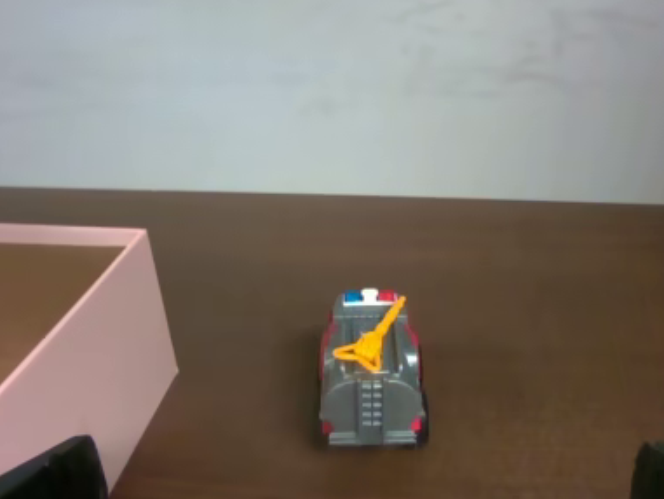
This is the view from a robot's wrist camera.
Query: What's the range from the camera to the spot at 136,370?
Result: 324 millimeters.
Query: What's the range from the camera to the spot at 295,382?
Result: 362 millimeters.
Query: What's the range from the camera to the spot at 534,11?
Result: 515 millimeters.
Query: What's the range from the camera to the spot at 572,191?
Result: 595 millimeters.
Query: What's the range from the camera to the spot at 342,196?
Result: 629 millimeters.
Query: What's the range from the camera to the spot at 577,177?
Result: 586 millimeters.
